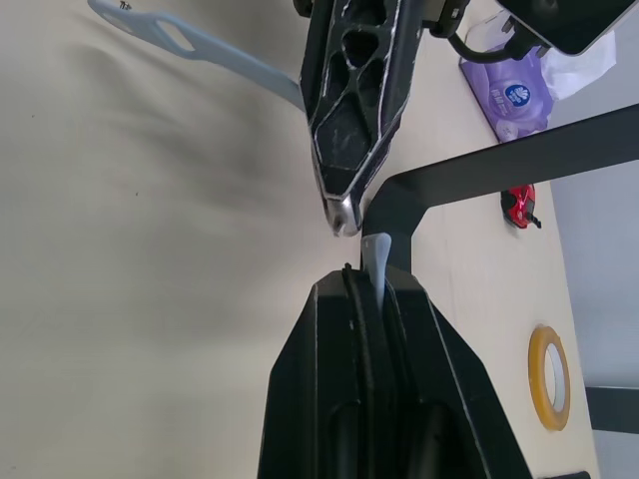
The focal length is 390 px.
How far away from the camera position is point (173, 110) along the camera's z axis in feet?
0.511

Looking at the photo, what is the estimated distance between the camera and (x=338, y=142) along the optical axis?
0.322ft

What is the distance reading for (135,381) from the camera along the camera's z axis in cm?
12.7

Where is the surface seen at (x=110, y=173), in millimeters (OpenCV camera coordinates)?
(-70, -21, 133)

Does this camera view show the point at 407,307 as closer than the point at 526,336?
Yes

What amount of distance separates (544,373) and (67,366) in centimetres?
45.3

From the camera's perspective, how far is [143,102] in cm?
14.7

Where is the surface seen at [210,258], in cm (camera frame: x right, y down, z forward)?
(-4.3, 0.9, 15.5)

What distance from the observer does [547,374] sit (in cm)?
44.3

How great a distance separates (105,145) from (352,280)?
0.103 meters

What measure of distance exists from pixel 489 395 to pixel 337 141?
6.5 centimetres

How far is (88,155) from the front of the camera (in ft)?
0.422

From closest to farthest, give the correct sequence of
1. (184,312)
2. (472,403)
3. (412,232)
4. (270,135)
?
(472,403), (184,312), (270,135), (412,232)

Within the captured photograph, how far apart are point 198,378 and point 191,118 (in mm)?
102

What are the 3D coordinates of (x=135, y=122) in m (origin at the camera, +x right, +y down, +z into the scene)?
(-0.067, -0.041, 0.143)

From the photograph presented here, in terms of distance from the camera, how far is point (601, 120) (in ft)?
0.550

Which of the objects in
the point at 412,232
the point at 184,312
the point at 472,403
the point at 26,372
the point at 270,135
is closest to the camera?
the point at 472,403

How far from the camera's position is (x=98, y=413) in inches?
4.63

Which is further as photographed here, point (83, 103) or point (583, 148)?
point (583, 148)

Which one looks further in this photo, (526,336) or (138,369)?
(526,336)

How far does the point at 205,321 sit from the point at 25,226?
0.065 metres

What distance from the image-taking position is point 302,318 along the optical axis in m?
0.076

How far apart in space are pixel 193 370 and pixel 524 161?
0.614ft
